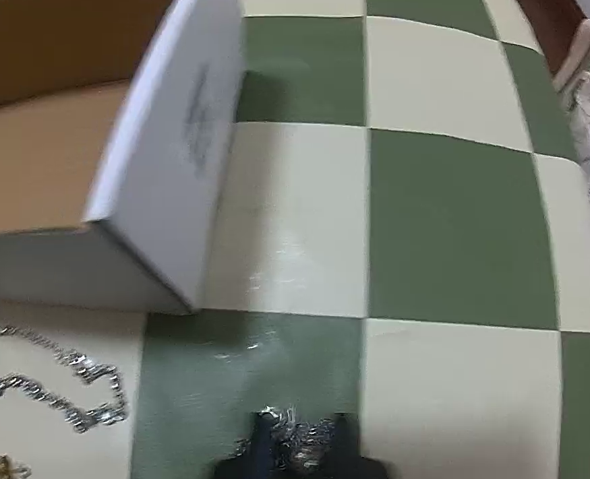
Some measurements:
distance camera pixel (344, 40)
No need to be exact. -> Pixel (344, 40) sits about 19cm away.
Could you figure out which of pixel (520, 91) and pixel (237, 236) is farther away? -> The farther one is pixel (520, 91).
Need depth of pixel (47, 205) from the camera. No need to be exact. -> Maybe 16cm.
